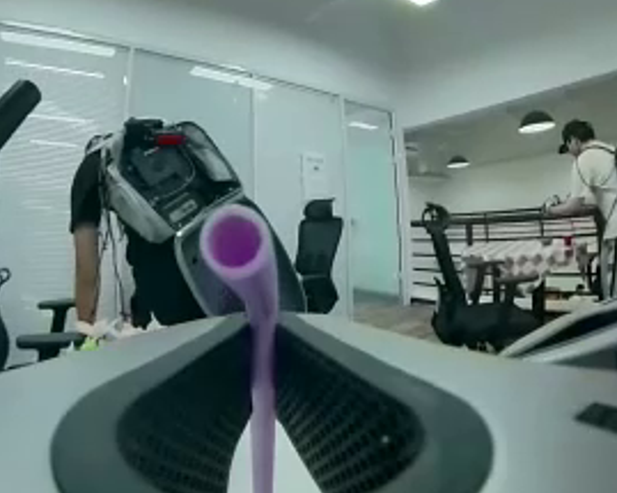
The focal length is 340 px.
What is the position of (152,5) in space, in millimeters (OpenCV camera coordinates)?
(-1212, -1859, 2088)

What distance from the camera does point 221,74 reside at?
2.542m

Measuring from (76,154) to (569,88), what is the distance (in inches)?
168.64

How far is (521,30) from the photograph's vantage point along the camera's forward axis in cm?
287.3

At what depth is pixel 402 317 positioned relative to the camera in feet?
12.246

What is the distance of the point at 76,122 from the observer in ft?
6.204

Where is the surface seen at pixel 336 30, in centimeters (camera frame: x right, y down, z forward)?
(37.1, -232.4, 331.3)

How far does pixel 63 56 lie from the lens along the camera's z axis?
5.766 feet

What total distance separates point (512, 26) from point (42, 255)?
15.188 ft

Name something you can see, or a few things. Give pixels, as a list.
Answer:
- straw (258, 416)

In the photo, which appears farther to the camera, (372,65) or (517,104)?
(372,65)

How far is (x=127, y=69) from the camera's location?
2.059 m

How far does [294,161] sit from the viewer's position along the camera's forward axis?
3096 mm

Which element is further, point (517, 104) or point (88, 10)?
point (517, 104)

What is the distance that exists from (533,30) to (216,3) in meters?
3.160

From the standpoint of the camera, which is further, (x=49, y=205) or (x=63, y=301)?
(x=49, y=205)

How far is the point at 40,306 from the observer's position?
4.176ft

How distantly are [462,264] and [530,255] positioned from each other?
1.661ft
